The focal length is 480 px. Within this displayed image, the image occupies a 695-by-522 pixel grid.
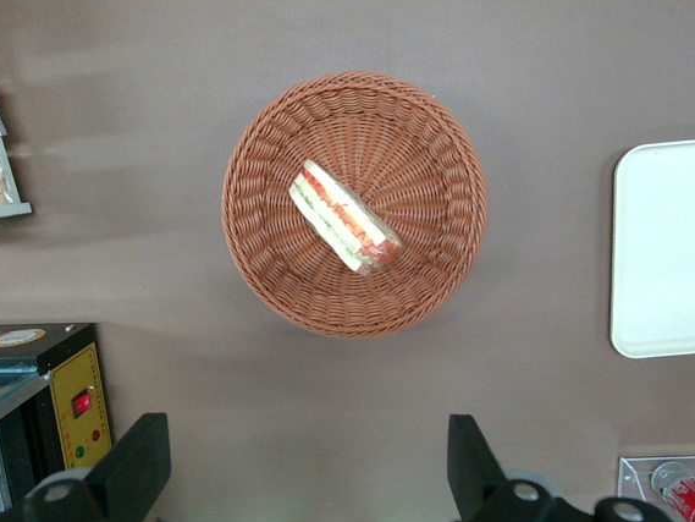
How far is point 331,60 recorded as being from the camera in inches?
21.70

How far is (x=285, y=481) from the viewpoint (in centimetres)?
65.9

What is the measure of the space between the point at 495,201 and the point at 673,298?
260 millimetres

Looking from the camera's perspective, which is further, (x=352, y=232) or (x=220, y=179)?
(x=220, y=179)

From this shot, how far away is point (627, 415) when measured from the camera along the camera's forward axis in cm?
62.5

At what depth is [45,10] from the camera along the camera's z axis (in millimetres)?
551

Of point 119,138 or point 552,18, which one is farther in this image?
point 119,138

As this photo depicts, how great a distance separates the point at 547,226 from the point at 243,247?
36.8 centimetres

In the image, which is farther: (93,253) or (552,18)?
(93,253)

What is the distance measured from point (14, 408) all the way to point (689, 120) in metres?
0.814

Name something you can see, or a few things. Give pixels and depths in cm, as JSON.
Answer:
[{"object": "pale triangular sandwich", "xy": [345, 218], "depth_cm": 48.3}, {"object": "round reddish-brown wicker basket", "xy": [275, 276], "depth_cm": 57.1}]

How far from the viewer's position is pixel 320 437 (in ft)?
2.114

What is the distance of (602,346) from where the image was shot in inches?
23.92

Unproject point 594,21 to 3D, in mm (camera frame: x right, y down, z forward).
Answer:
(278, -270, 535)

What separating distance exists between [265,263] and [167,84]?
0.240 m

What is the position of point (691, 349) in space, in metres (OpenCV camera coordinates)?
(0.441, 0.113, 0.600)

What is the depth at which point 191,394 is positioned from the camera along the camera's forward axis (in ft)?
2.093

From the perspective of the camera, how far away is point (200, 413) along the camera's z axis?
0.643 metres
